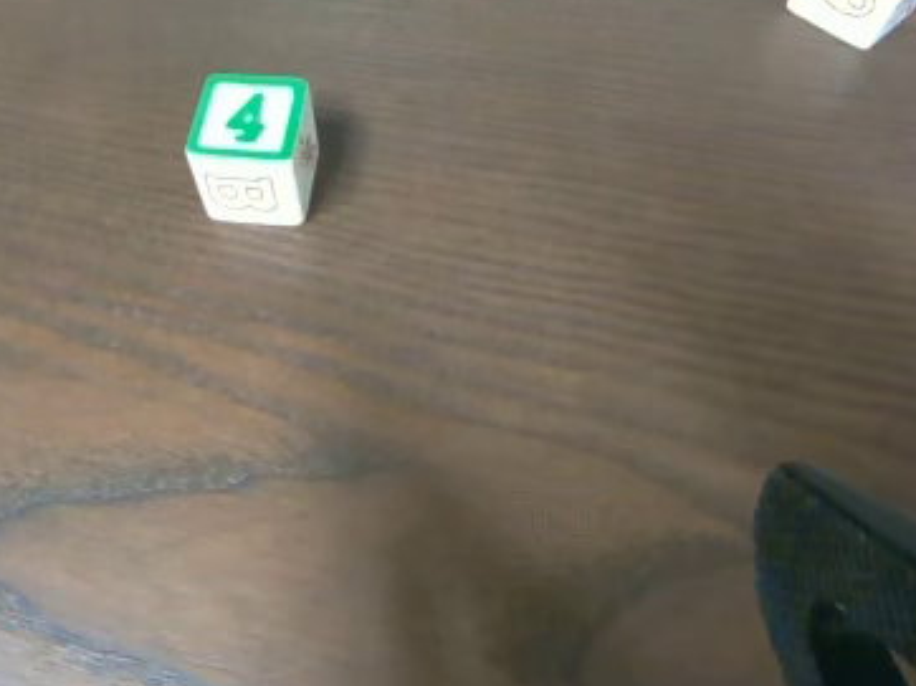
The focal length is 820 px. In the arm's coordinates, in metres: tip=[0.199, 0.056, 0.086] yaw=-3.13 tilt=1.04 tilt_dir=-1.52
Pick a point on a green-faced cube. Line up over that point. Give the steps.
Green-faced cube: pixel (251, 143)
Going straight down, the gripper lands at: (378, 655)
Error right in the picture ≈ -0.030 m
Error up in the picture ≈ 0.117 m
Picture right, in the arm's axes = (cos(yaw), sin(yaw)) = (cos(-3.13), sin(-3.13)) = (-1.000, -0.012)
Picture up, in the arm's axes = (-sin(yaw), cos(yaw)) = (0.012, -1.000)
Move = error right × picture right + error up × picture up = -0.030 × (-1.000, -0.012) + 0.117 × (0.012, -1.000) = (0.031, -0.117) m
Target = tip + move = (0.199, 0.056) + (0.031, -0.117) = (0.230, -0.061) m
Distance to move = √(0.031² + (-0.117)²) = 0.121 m
Already lined up (within 0.02 m)? 0.121 ≥ 0.02, so no
